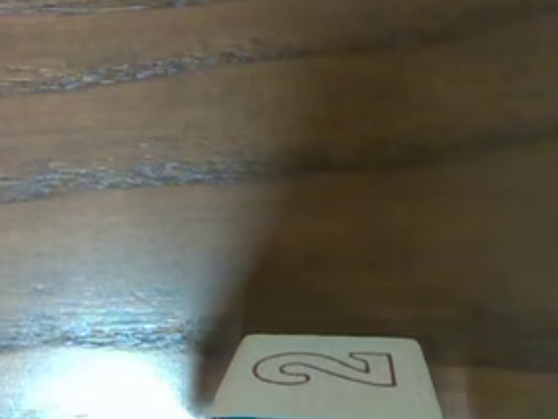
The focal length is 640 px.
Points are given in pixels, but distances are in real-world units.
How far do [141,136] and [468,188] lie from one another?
51 mm

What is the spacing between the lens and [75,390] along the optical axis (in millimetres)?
109

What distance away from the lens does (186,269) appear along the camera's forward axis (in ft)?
0.340

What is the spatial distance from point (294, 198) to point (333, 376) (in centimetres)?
2.9

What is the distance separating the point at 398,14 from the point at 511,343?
54 mm

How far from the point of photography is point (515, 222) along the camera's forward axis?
0.318 feet

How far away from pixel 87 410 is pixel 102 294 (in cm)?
2.1

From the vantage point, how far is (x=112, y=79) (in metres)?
0.101

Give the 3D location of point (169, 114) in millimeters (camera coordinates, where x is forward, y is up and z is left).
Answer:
(101, 15, 17)

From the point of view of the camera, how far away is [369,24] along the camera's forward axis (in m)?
0.096

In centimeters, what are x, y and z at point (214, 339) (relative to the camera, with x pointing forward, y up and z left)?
(10.5, -2.2, 1.1)

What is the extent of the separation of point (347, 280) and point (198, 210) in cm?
2.6

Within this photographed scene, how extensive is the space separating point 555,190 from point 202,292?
0.189 feet

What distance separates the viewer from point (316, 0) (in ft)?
0.315

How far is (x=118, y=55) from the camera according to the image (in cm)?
10.0

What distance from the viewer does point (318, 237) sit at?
0.330ft

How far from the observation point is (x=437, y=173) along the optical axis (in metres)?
0.097

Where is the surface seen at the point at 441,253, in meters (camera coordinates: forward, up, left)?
(0.099, -0.007, -0.026)
